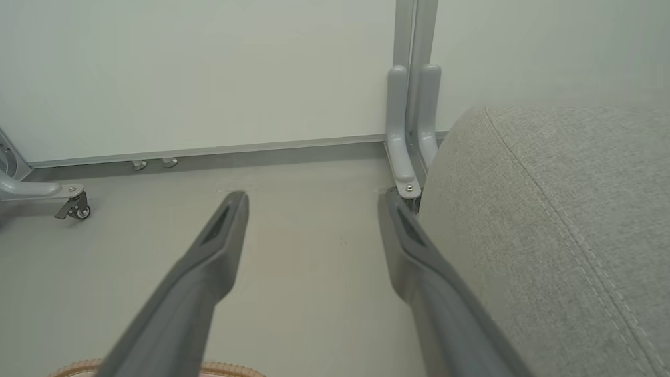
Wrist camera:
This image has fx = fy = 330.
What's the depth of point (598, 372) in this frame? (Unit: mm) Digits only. 174
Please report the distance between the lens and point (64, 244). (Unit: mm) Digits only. 658
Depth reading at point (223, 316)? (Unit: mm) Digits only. 529
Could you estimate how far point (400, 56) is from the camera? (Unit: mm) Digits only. 654
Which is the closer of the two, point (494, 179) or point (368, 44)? point (494, 179)
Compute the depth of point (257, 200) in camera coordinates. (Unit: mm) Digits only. 732
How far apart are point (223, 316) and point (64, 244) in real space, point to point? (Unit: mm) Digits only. 444
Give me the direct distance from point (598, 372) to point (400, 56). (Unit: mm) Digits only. 597
